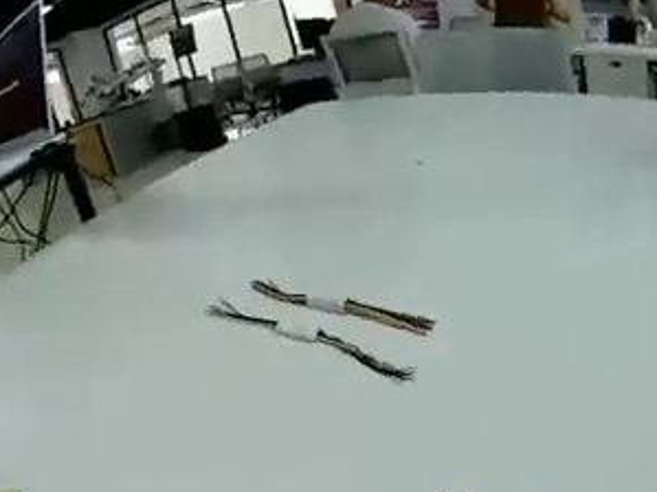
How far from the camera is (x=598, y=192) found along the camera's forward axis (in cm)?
45.5

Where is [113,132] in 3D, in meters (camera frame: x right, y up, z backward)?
(-2.298, 1.312, -4.651)

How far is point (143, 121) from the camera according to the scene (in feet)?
16.11

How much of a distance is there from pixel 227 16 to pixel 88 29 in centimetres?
210.1

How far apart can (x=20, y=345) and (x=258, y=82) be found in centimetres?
527.5

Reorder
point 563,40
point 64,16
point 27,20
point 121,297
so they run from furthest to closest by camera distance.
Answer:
point 64,16 → point 563,40 → point 27,20 → point 121,297

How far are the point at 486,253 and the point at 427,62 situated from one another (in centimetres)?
109.2

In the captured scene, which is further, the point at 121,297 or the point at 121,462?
the point at 121,297

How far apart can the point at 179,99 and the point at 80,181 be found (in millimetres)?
4893

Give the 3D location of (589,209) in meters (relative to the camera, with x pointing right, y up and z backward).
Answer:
(0.267, 0.043, -0.419)

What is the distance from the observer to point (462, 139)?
2.333 ft

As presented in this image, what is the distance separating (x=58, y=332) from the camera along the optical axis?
1.252 feet

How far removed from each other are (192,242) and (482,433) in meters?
0.40

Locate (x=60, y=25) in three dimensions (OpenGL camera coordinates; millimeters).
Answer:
(-3422, 3192, -5113)

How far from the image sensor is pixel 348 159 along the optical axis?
27.66 inches

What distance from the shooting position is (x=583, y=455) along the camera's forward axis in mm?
187

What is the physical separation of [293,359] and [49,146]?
0.57 m

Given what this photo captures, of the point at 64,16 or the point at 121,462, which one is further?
the point at 64,16

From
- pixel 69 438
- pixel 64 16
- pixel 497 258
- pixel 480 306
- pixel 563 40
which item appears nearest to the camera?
pixel 69 438

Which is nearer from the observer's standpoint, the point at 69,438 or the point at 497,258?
the point at 69,438

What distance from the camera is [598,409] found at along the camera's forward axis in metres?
0.21

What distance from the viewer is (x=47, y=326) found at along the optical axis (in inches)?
15.73

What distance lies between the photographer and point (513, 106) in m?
0.90
